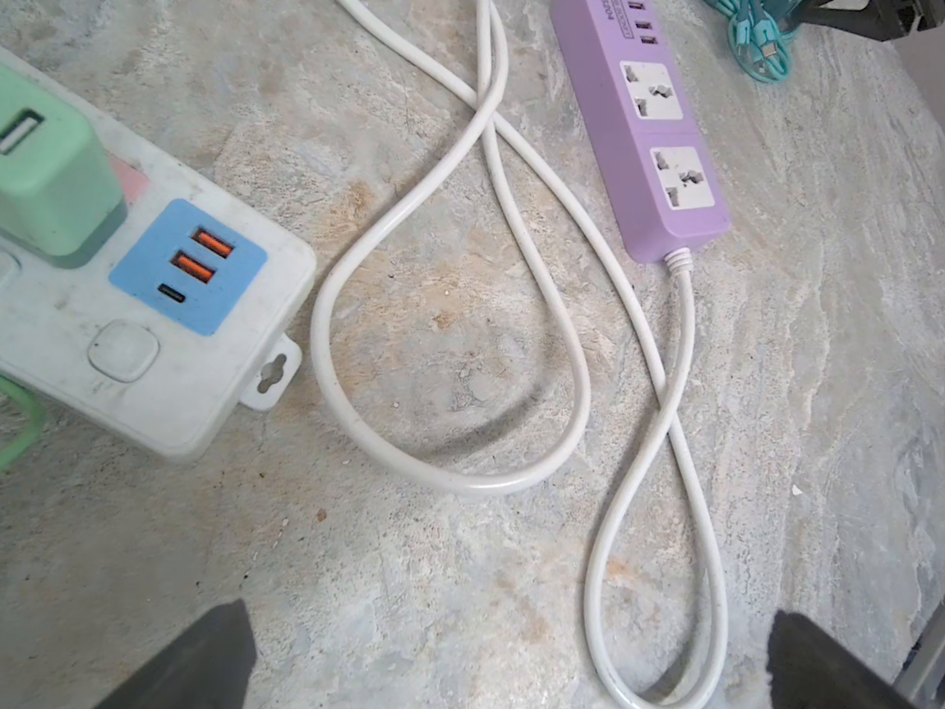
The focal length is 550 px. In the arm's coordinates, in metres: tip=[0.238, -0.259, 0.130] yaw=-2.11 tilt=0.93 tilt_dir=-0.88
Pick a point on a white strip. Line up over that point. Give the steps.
White strip: pixel (29, 336)
Where the gripper would land: (360, 596)
Offset right in the image ≈ -0.105 m
Offset up in the image ≈ 0.066 m
Image right, in the arm's axes = (cos(yaw), sin(yaw)) = (cos(-2.11), sin(-2.11)) = (-0.513, -0.858)
Image up, in the arm's axes = (-sin(yaw), cos(yaw)) = (0.858, -0.513)
Move = offset right * image right + offset up * image up = -0.105 * (-0.513, -0.858) + 0.066 * (0.858, -0.513) = (0.110, 0.056) m
Target = tip + move = (0.238, -0.259) + (0.110, 0.056) = (0.348, -0.203) m
Distance to move = sqrt(0.110^2 + 0.056^2) = 0.123 m
Lined up already (within 0.02 m)? 0.123 >= 0.02, so no
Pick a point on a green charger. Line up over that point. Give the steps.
Green charger: pixel (3, 166)
Where the gripper would land: (360, 596)
Offset right in the image ≈ -0.105 m
Offset up in the image ≈ 0.090 m
Image right, in the arm's axes = (cos(yaw), sin(yaw)) = (cos(-2.11), sin(-2.11)) = (-0.513, -0.858)
Image up, in the arm's axes = (-sin(yaw), cos(yaw)) = (0.858, -0.513)
Move = offset right * image right + offset up * image up = -0.105 * (-0.513, -0.858) + 0.090 * (0.858, -0.513) = (0.131, 0.044) m
Target = tip + move = (0.238, -0.259) + (0.131, 0.044) = (0.369, -0.215) m
Distance to move = sqrt(0.131^2 + 0.044^2) = 0.138 m
Lined up already (within 0.02 m)? 0.138 >= 0.02, so no
